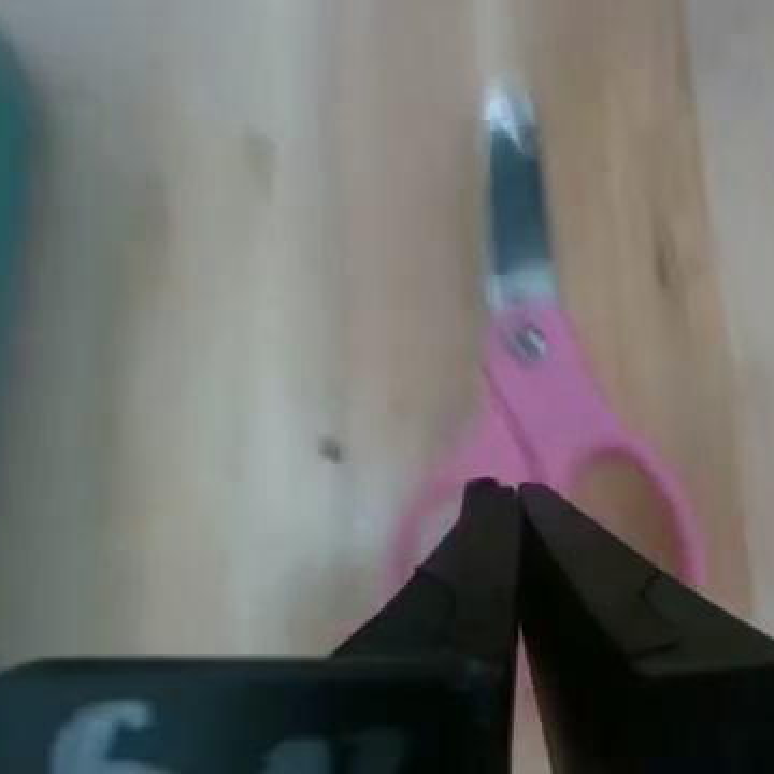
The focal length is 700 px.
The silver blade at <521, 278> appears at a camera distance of 0.133 meters.
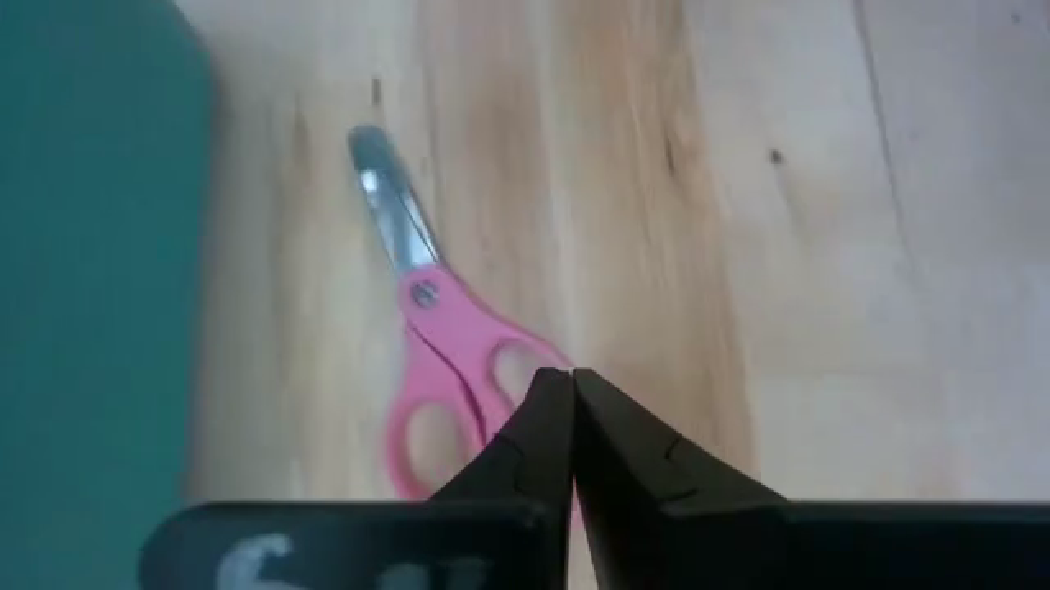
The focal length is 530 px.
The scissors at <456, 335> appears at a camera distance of 0.148 meters.
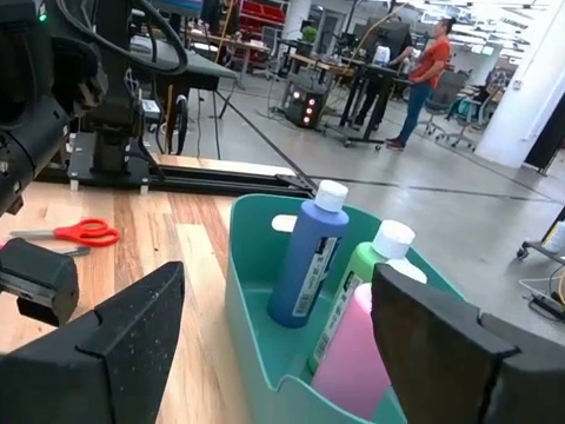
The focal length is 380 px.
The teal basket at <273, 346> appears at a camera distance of 0.393 meters.
